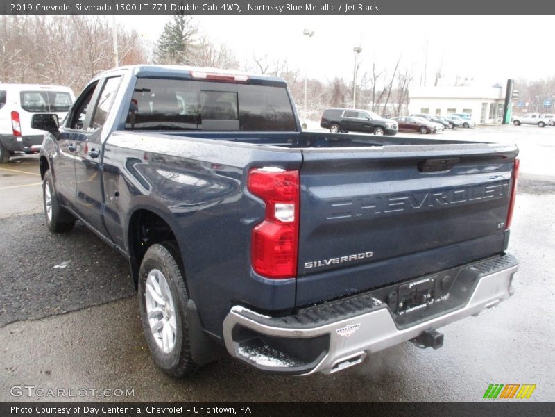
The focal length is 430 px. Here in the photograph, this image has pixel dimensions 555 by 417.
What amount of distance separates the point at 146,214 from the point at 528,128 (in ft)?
212

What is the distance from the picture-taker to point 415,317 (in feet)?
8.27

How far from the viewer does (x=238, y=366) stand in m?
3.12

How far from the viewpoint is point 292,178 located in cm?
201

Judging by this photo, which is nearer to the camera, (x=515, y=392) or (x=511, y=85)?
(x=515, y=392)

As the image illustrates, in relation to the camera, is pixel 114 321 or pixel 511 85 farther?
pixel 511 85

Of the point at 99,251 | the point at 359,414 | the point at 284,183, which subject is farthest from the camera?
the point at 99,251

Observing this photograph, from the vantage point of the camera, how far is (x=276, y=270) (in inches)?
80.8

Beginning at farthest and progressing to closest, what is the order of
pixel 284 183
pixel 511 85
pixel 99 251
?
pixel 511 85 → pixel 99 251 → pixel 284 183

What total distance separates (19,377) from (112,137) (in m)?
1.88

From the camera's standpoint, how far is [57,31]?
3509 cm

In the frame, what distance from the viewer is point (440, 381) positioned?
299 centimetres

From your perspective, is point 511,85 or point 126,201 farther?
point 511,85

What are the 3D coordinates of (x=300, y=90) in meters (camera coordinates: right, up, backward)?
(3.66, 18.62, -67.94)

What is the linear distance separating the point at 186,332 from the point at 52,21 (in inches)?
1603

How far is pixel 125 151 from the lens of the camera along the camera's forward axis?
326 centimetres

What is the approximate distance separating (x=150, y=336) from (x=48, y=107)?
11695mm

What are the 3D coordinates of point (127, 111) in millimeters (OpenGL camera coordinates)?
(-1271, 819, -3652)

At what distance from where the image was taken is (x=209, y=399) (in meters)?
2.73

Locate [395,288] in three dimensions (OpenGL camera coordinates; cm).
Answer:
(67, -46, -246)

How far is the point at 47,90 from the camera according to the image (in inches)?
491

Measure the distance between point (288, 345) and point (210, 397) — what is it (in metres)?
1.00

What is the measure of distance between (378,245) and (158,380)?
1737mm
